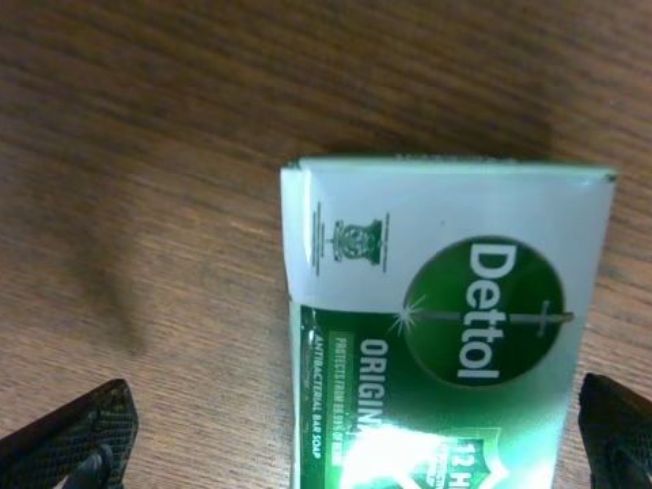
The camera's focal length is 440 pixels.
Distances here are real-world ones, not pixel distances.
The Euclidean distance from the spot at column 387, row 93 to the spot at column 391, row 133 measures 0.9cm.
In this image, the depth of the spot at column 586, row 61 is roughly 9.3cm.
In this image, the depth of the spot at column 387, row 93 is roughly 9.5cm.
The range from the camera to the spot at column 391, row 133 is 9.8cm.
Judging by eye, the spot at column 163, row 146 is 9.9cm from the camera.
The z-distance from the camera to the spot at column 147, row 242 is 10.7cm.
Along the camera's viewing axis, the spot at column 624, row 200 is 10.0cm out.
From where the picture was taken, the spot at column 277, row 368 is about 11.4cm away.
